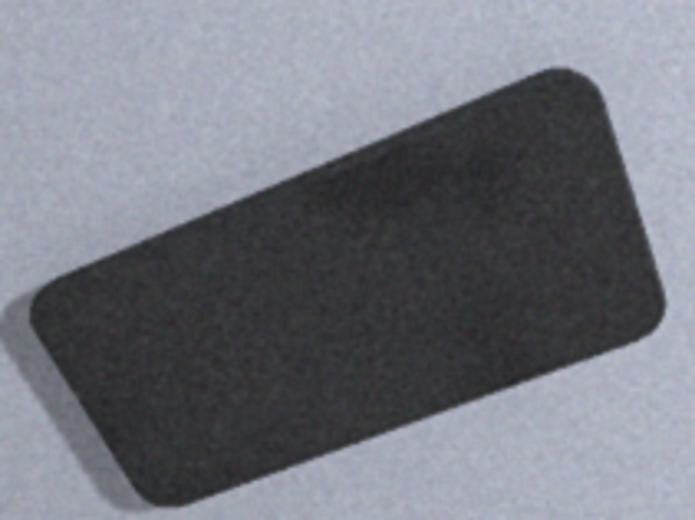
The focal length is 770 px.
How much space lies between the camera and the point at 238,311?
0.184 metres

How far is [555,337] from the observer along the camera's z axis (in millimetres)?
185

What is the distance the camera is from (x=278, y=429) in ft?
0.641

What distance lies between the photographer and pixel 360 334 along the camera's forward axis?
0.186 meters

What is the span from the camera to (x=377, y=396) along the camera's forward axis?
0.192 meters

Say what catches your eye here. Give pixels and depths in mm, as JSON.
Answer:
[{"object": "phone", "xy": [360, 294], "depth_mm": 182}]

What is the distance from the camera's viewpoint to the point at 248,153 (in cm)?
18.0

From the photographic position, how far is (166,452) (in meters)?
0.198
